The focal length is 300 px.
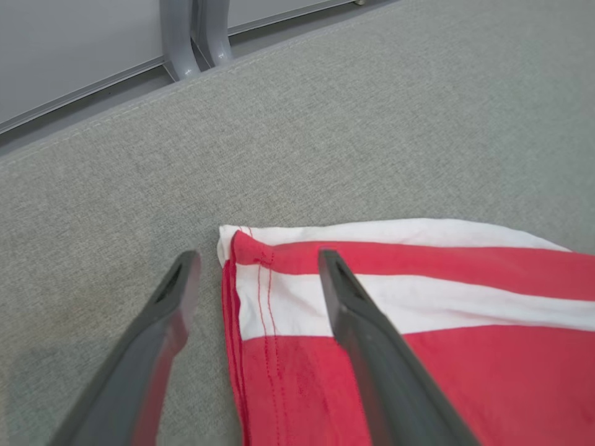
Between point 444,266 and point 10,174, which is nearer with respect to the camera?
point 10,174

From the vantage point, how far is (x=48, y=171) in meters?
0.140

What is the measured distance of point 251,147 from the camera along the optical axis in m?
0.182

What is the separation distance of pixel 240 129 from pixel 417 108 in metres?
0.142

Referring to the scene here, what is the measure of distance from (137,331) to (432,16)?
34.2cm

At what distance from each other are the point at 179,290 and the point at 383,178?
6.50 inches

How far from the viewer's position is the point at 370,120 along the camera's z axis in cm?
22.4

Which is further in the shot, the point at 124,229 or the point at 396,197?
the point at 396,197

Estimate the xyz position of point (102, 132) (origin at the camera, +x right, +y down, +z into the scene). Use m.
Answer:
(-0.105, -0.049, 0.155)

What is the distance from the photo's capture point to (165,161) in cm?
16.1

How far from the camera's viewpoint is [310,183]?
190 millimetres

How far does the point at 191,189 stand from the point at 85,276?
0.067 m

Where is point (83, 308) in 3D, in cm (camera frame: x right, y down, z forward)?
(-9.8, 3.9, 12.8)

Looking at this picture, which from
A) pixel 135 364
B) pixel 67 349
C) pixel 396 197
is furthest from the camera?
pixel 396 197

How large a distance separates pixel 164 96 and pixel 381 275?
16.4 centimetres

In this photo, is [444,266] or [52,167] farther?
[444,266]

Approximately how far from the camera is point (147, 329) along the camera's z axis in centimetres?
7.0

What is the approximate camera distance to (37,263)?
0.126 m

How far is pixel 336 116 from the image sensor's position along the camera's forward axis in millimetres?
214

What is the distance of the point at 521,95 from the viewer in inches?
9.06

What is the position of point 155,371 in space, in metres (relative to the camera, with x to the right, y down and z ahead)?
(-0.032, 0.033, 0.063)

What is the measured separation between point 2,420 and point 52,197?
0.100m

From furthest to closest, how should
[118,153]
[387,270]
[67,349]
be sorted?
[387,270] > [118,153] > [67,349]
